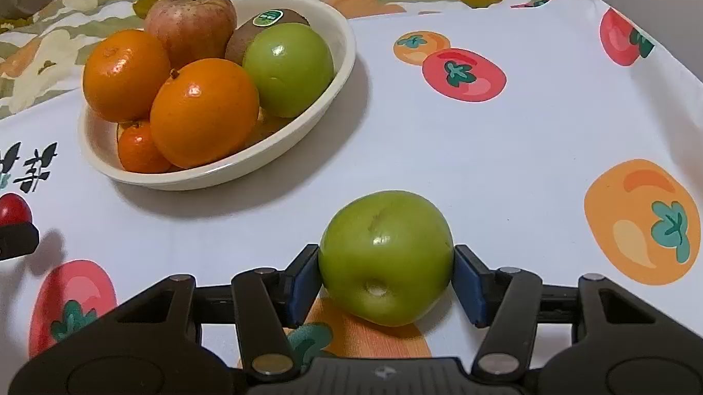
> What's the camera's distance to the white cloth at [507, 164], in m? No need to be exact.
0.21 metres
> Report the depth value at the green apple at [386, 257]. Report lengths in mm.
116 millimetres
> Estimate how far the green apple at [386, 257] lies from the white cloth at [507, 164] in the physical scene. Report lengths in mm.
123 millimetres
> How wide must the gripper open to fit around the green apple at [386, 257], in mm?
45 millimetres
